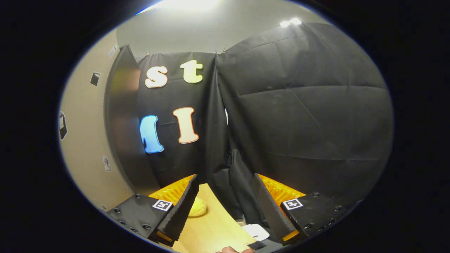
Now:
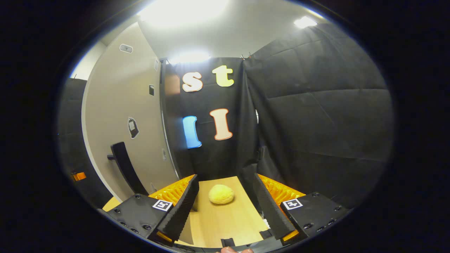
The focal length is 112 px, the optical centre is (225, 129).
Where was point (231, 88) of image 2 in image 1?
[199, 84]
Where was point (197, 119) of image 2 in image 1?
[158, 119]
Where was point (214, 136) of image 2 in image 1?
[178, 138]
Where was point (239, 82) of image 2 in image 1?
[209, 78]
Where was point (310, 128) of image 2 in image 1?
[291, 128]
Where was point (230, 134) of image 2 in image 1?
[196, 136]
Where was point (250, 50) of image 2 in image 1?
[226, 46]
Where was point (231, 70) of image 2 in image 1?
[201, 65]
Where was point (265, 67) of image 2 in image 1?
[238, 62]
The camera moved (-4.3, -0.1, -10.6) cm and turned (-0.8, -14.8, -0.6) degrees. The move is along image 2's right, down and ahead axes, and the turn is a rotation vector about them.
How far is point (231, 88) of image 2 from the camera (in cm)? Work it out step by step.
Match in image 1: (199, 84)
Lens distortion: too large to triangulate
Depth ≈ 94.2 cm
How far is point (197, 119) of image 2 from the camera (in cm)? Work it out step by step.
Match in image 1: (158, 119)
Lens distortion: too large to triangulate
Depth ≈ 86.7 cm
